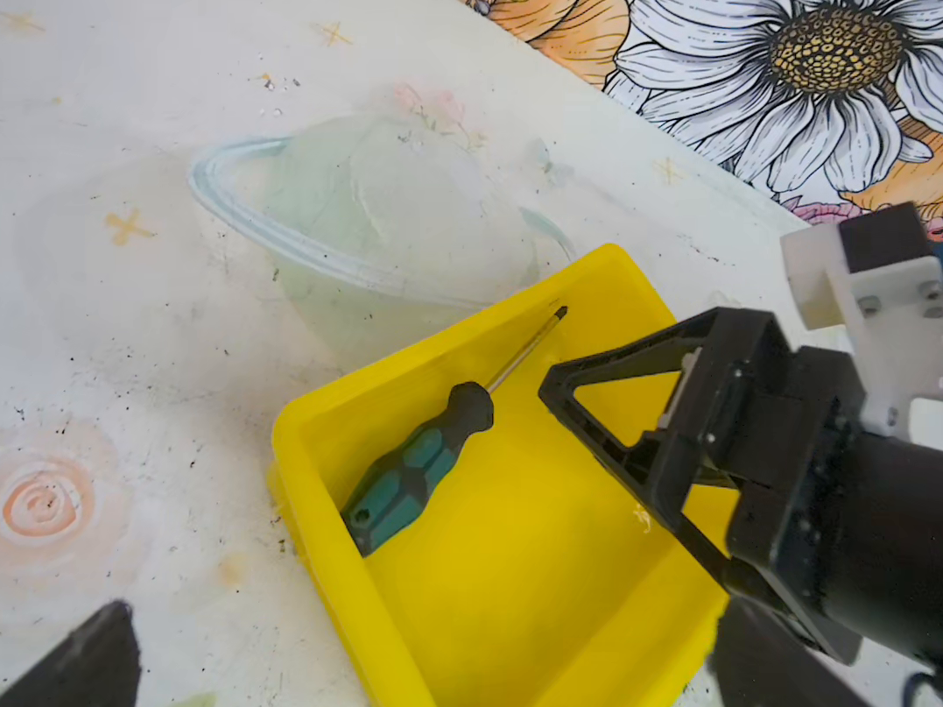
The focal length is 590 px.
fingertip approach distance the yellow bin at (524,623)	14.4 cm.
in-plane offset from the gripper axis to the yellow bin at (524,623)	Right 5.1 cm and down 18.9 cm.
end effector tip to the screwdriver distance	18.0 cm.
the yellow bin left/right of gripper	Right.
